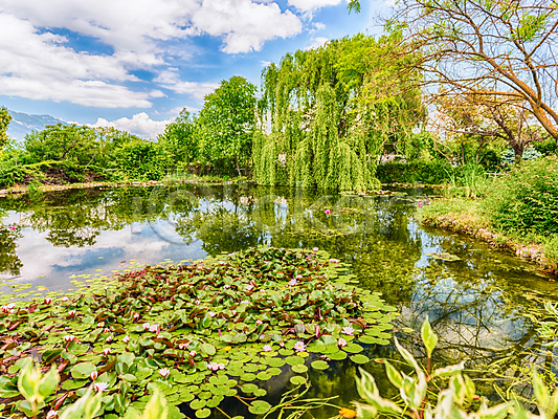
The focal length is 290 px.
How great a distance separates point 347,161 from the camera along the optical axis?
1139cm

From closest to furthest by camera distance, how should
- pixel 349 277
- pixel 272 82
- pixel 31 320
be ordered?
1. pixel 31 320
2. pixel 349 277
3. pixel 272 82

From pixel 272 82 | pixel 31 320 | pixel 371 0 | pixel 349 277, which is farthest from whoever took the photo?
pixel 272 82

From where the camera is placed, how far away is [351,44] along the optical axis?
40.1 ft

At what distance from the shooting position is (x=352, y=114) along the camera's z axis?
12.6 metres

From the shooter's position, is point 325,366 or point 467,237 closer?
point 325,366

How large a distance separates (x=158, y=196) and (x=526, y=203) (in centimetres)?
1191

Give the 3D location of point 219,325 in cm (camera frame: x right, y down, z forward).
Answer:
(-49, 96, 242)

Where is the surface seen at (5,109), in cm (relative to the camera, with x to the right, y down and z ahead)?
(-724, -265, 775)

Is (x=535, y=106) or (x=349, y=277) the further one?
(x=535, y=106)

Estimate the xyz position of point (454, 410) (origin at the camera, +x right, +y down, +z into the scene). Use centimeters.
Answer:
(33, 37, 55)

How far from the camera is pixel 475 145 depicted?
17.3 m

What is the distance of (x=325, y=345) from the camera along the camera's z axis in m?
2.25

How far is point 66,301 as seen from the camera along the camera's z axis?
113 inches

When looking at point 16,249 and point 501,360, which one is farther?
point 16,249

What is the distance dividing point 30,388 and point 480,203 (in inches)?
289

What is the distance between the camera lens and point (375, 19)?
16.5ft

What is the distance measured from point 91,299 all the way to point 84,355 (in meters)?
0.85

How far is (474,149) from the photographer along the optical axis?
1802 centimetres

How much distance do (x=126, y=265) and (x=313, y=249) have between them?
8.92 feet

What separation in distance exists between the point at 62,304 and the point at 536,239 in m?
6.12

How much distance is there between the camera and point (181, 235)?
5894 mm

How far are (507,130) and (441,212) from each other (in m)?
5.17
